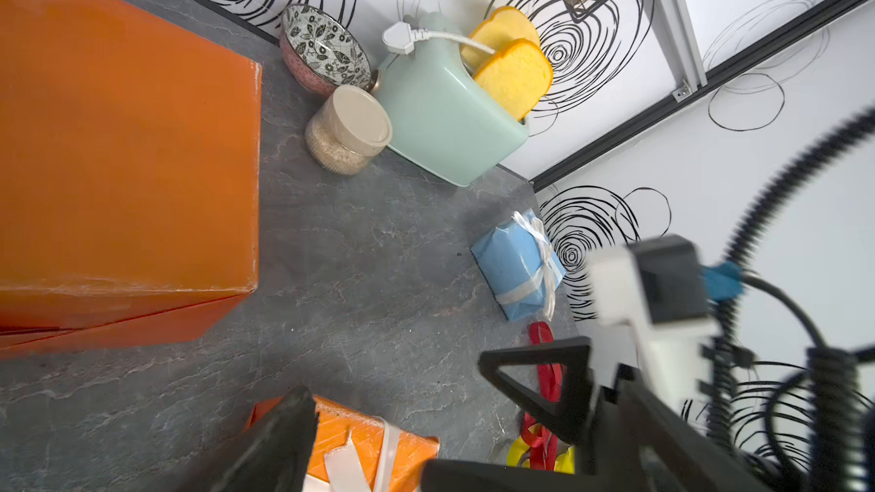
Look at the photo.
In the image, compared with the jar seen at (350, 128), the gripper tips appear lower.
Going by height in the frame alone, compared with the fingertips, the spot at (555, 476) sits lower.
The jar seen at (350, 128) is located 0.320 m from the end effector's fingertips.
